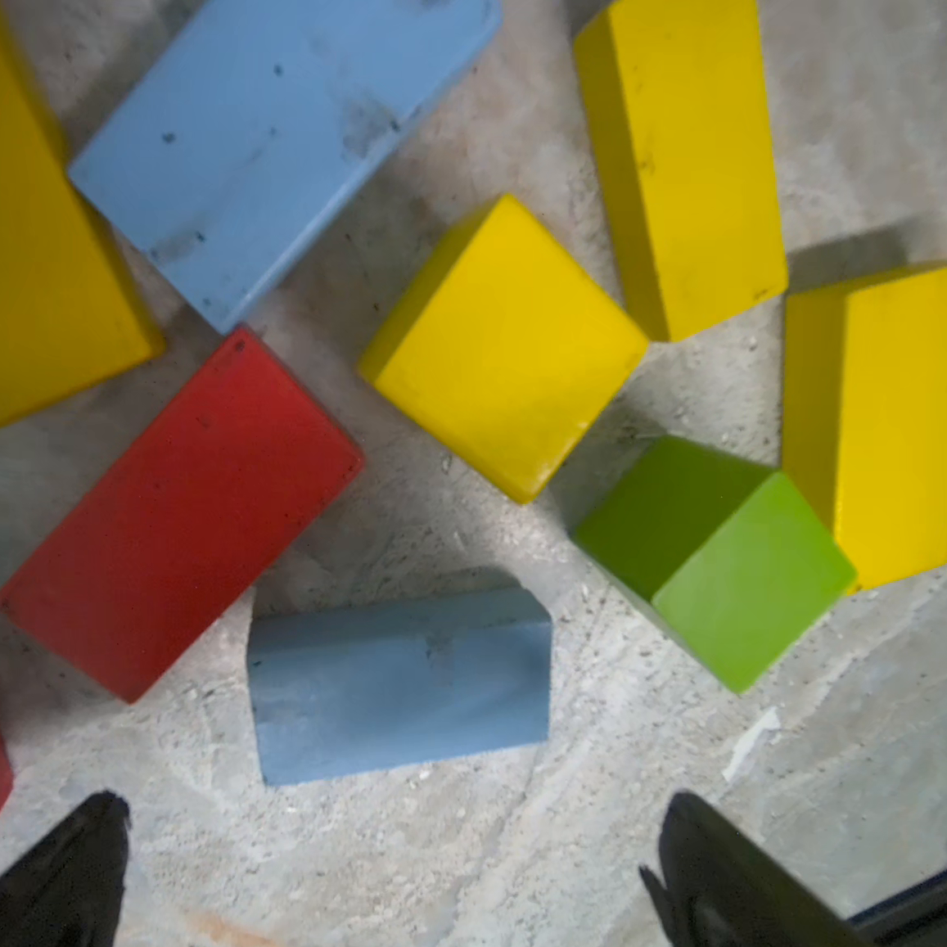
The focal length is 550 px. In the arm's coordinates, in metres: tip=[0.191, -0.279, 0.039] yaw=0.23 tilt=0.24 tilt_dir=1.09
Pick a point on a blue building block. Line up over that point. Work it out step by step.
Blue building block: at (397, 685)
Where the gripper would land: (378, 738)
Error right in the image ≈ 0.004 m
Error up in the image ≈ 0.011 m
Image right, in the arm's axes = (cos(yaw), sin(yaw)) = (cos(0.23), sin(0.23)) = (0.974, 0.228)
Image up, in the arm's axes = (-sin(yaw), cos(yaw)) = (-0.228, 0.974)
Move = error right · image right + error up · image up = 0.004 · (0.974, 0.228) + 0.011 · (-0.228, 0.974) = (0.001, 0.012) m
Target = tip + move = (0.191, -0.279) + (0.001, 0.012) = (0.192, -0.267) m
Distance to move = √(0.001² + 0.012²) = 0.012 m
Lined up before moving (within 0.02 m)? 0.012 < 0.02, so yes
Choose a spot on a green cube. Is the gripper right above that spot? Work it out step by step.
Green cube: at (722, 560)
Where the gripper would land: (378, 738)
Error right in the image ≈ 0.059 m
Error up in the image ≈ 0.040 m
Image right, in the arm's axes = (cos(yaw), sin(yaw)) = (cos(0.23), sin(0.23)) = (0.974, 0.228)
Image up, in the arm's axes = (-sin(yaw), cos(yaw)) = (-0.228, 0.974)
Move = error right · image right + error up · image up = 0.059 · (0.974, 0.228) + 0.040 · (-0.228, 0.974) = (0.048, 0.052) m
Target = tip + move = (0.191, -0.279) + (0.048, 0.052) = (0.239, -0.227) m
Distance to move = √(0.048² + 0.052²) = 0.071 m
Lined up (within 0.02 m)? 0.071 ≥ 0.02, so no
